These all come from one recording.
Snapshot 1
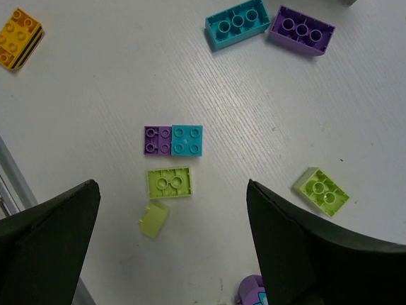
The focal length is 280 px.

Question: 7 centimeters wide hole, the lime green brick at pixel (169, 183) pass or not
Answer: Yes.

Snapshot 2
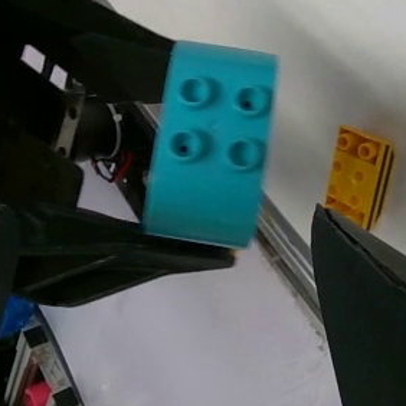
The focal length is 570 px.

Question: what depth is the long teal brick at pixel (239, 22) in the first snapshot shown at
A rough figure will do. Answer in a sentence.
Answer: The distance from the camera to the long teal brick at pixel (239, 22) in the first snapshot shown comes out to 31 centimeters.

